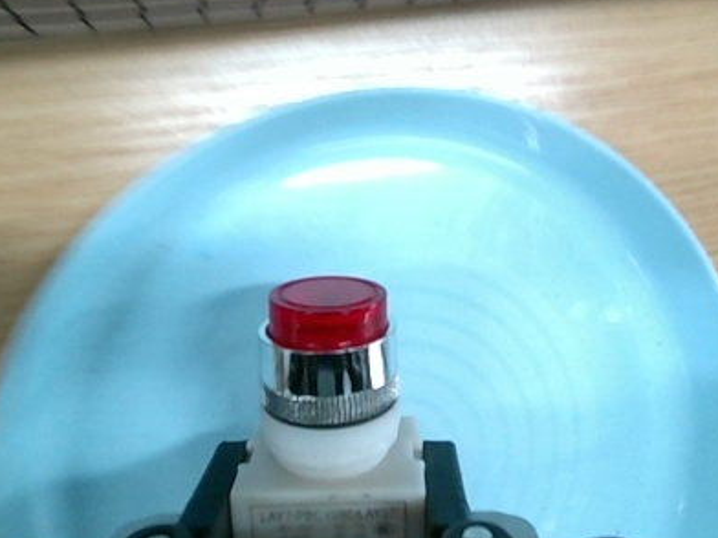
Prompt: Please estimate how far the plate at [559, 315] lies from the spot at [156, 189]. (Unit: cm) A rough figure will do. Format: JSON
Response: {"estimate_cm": 13}

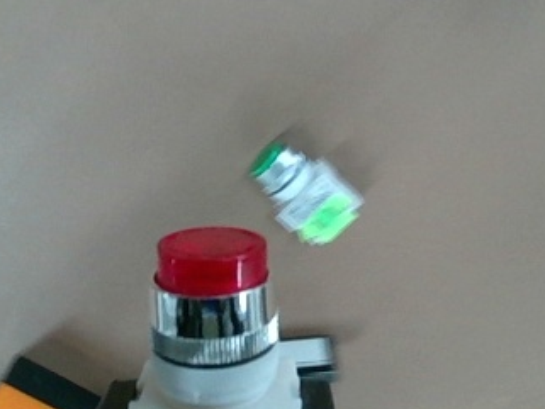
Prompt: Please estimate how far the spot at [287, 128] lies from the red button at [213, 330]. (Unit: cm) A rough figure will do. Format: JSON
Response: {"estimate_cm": 27}

